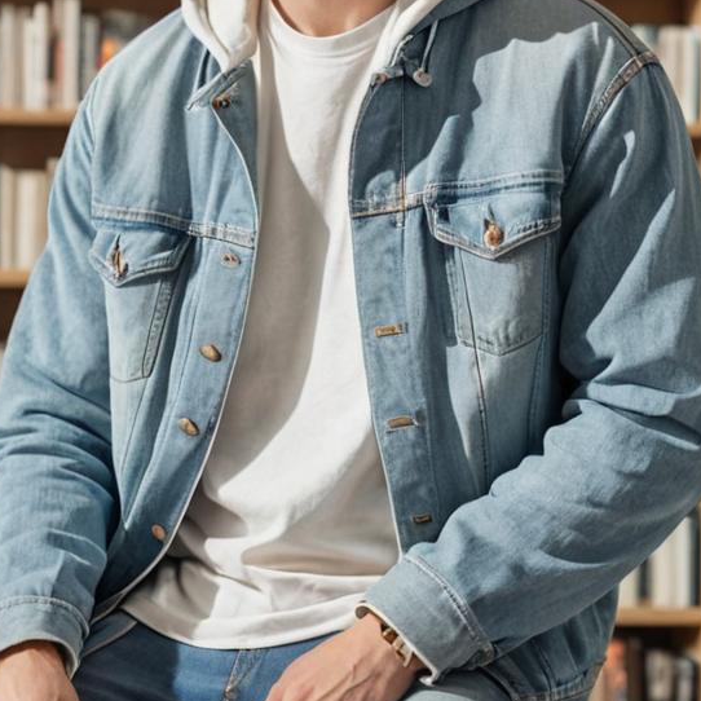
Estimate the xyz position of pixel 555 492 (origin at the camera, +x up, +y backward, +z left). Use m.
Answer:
(-0.12, -1.41, -0.17)

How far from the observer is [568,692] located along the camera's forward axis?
4.89 ft

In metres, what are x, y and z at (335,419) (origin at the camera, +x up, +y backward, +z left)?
(-0.06, -1.52, 0.01)

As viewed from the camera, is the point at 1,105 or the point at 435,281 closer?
the point at 435,281

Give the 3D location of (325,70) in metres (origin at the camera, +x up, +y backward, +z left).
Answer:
(0.28, -1.59, 0.02)

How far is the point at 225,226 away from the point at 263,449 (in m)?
0.22

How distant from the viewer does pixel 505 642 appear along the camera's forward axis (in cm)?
143

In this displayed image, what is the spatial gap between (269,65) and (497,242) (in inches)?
12.7

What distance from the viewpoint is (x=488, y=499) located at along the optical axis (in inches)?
56.6

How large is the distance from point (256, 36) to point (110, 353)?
14.0 inches

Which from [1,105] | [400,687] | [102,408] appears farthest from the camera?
[1,105]

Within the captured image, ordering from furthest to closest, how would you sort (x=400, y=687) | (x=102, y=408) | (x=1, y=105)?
1. (x=1, y=105)
2. (x=102, y=408)
3. (x=400, y=687)

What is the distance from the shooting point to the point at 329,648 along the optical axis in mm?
1389

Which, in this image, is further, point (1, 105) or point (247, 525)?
point (1, 105)

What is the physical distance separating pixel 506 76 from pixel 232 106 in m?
0.27

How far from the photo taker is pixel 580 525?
55.5 inches

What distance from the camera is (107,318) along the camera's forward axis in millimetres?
1637

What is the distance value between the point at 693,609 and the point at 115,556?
1869mm

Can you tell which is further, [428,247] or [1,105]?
[1,105]

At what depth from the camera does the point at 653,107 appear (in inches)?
58.4

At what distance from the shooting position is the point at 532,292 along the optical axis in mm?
1480

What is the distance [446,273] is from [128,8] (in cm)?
202

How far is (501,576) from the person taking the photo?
1392 mm
